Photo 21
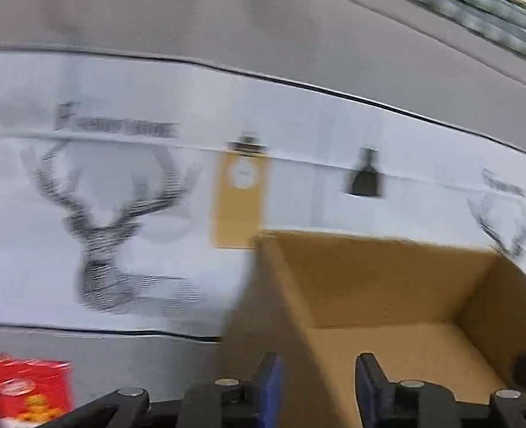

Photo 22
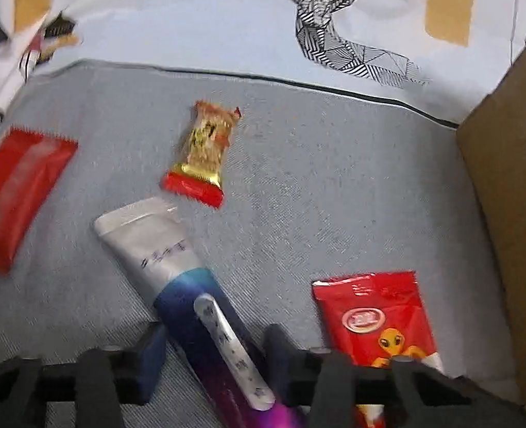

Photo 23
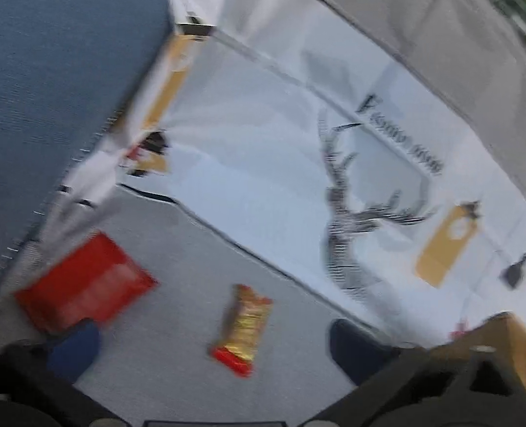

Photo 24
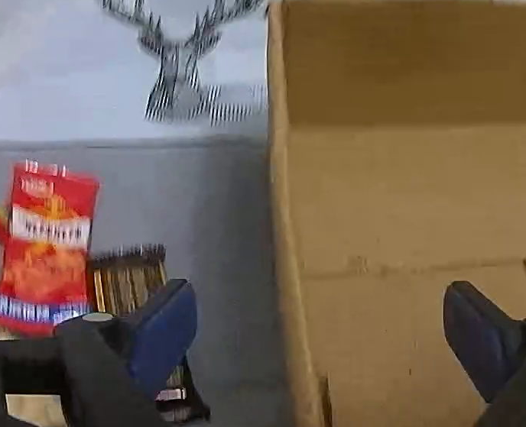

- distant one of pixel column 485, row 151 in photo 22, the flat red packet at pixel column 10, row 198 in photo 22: Pixel column 485, row 151 in photo 22
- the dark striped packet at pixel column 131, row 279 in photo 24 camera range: 335 mm
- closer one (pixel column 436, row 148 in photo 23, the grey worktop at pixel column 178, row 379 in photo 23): The grey worktop at pixel column 178, row 379 in photo 23
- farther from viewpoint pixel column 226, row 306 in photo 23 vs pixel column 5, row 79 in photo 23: Pixel column 226, row 306 in photo 23
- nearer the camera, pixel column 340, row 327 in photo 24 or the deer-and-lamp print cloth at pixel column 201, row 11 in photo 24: Pixel column 340, row 327 in photo 24
